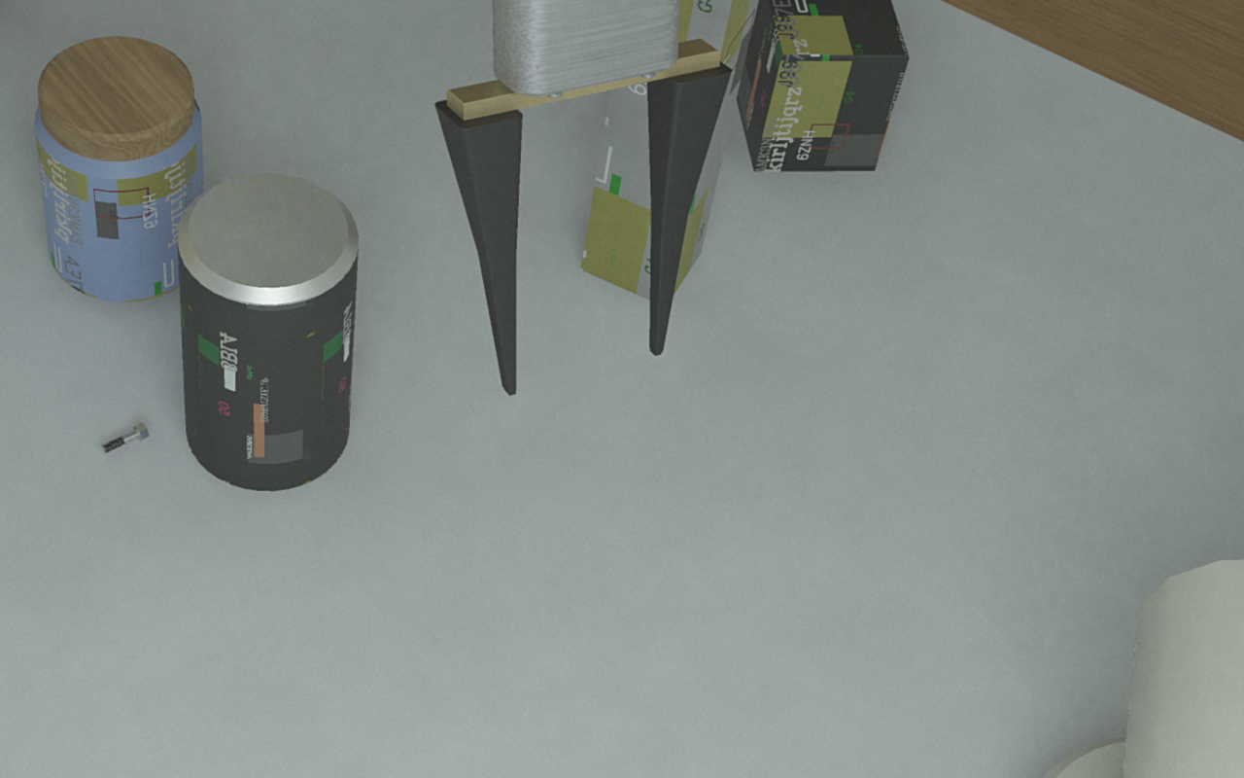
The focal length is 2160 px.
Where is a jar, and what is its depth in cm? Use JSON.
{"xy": [118, 164], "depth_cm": 85.8}
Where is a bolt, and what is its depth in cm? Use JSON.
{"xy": [126, 438], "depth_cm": 87.2}
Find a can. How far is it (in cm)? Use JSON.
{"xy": [267, 330], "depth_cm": 78.8}
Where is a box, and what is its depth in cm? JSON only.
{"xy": [820, 84], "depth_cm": 98.2}
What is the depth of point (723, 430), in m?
0.920
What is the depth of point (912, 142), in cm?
104.9
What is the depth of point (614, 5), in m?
0.675
